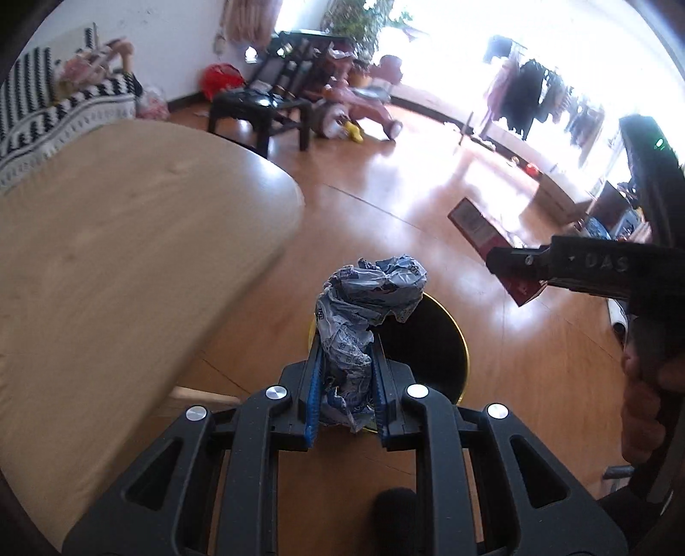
Question: Distance of the bin near x=445, y=342 from the lens? Use a full sentence.
Answer: Measured from the camera, the bin near x=445, y=342 is 41.3 cm away.

Question: Find the distance between the spot at pixel x=476, y=112 and the bin near x=445, y=342. Use a full sentence.
Answer: The spot at pixel x=476, y=112 and the bin near x=445, y=342 are 272.4 cm apart.

Question: Which is more close to camera, the spot at pixel x=426, y=161 or the spot at pixel x=422, y=401? Use a full sentence.
Answer: From the camera's viewpoint, the closer of the spot at pixel x=426, y=161 and the spot at pixel x=422, y=401 is the spot at pixel x=422, y=401.

Question: closest to cam between the spot at pixel x=504, y=145 and the spot at pixel x=266, y=258? Use a full sentence.
Answer: Out of the spot at pixel x=504, y=145 and the spot at pixel x=266, y=258, closest to the camera is the spot at pixel x=266, y=258.

